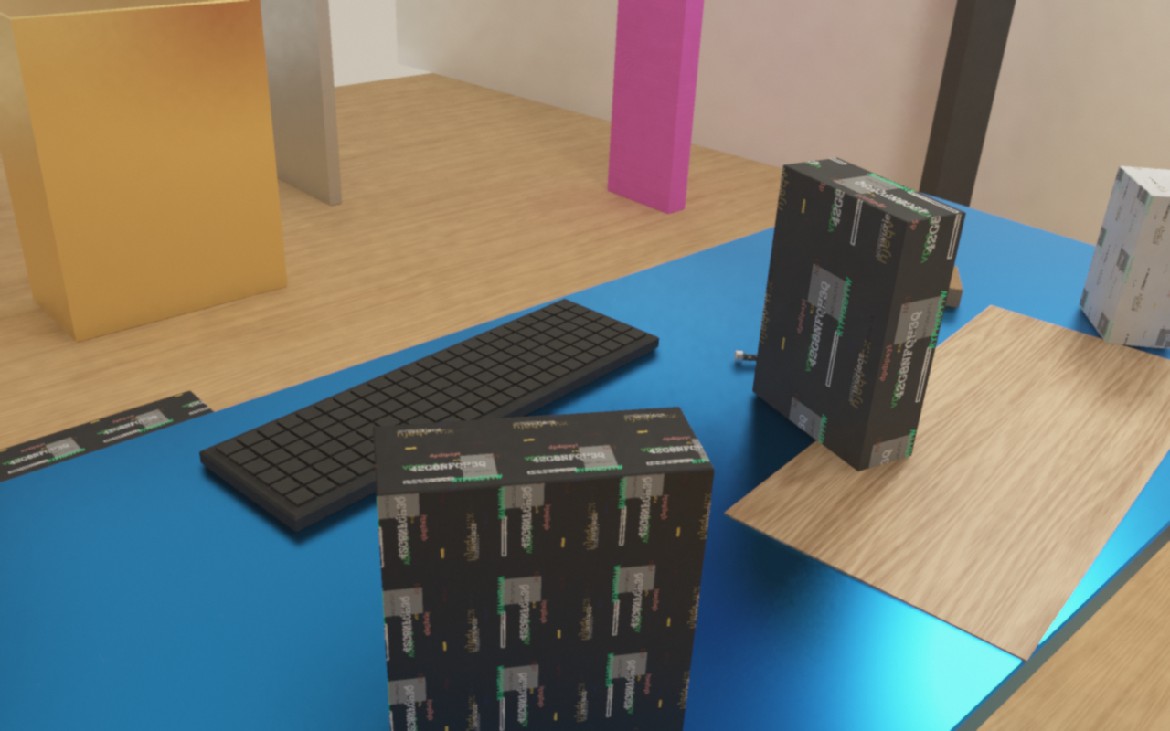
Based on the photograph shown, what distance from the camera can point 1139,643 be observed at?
6.379 feet

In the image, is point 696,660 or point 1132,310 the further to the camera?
point 1132,310

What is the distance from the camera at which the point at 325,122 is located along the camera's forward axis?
3.675m

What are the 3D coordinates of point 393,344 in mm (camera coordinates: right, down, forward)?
(-523, -56, 2873)

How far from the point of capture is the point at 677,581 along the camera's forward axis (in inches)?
21.00

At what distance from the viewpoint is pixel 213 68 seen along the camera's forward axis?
277.1cm

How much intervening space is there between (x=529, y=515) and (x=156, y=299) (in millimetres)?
2686

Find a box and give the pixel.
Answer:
(854, 307)

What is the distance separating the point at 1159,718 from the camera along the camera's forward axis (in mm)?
1782

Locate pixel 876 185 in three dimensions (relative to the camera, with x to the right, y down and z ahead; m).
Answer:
(0.235, -0.146, 0.850)

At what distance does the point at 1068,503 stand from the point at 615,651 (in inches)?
19.08

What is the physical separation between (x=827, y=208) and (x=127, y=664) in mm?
605

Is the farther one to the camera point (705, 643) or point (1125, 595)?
point (1125, 595)

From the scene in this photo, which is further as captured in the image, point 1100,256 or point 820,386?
point 1100,256

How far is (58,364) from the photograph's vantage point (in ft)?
8.844

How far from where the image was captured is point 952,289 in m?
1.183

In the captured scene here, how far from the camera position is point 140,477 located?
829 millimetres

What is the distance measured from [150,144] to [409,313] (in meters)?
0.814
